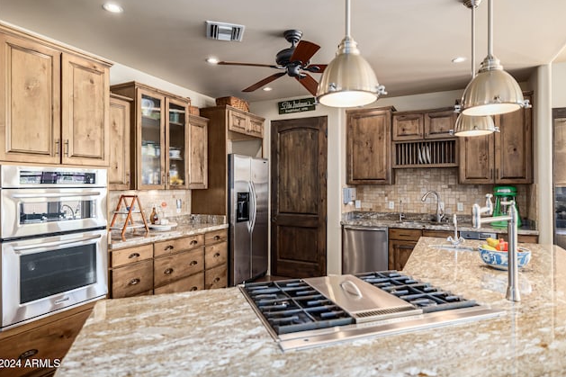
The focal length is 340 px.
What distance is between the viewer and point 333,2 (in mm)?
2391

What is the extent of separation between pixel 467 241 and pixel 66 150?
10.7 ft

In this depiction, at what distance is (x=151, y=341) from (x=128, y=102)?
2.89 meters

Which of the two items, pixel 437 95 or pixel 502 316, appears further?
pixel 437 95

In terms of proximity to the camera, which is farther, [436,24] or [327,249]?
[327,249]

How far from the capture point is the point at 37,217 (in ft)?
7.52

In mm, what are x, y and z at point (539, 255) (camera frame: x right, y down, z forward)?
(1819, 472, 2424)

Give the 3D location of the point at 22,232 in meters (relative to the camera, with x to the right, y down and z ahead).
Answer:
(-1.67, 0.28, 2.21)

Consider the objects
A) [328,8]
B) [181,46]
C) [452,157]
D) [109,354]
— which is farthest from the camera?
[452,157]

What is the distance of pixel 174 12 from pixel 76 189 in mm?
1483

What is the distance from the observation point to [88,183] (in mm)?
2616

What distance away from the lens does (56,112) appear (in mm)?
2423

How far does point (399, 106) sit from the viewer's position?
4864mm

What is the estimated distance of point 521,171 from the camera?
12.8ft

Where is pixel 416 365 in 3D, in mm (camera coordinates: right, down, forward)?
(357, 474, 916)

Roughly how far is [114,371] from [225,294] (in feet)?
2.11

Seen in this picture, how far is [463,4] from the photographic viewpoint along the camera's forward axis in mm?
2372

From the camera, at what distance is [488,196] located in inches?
97.9

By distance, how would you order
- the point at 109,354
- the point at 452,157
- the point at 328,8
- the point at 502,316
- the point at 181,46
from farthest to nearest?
the point at 452,157
the point at 181,46
the point at 328,8
the point at 502,316
the point at 109,354

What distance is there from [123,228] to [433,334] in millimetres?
2772

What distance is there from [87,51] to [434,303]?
3.56m

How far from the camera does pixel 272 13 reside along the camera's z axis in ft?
8.34
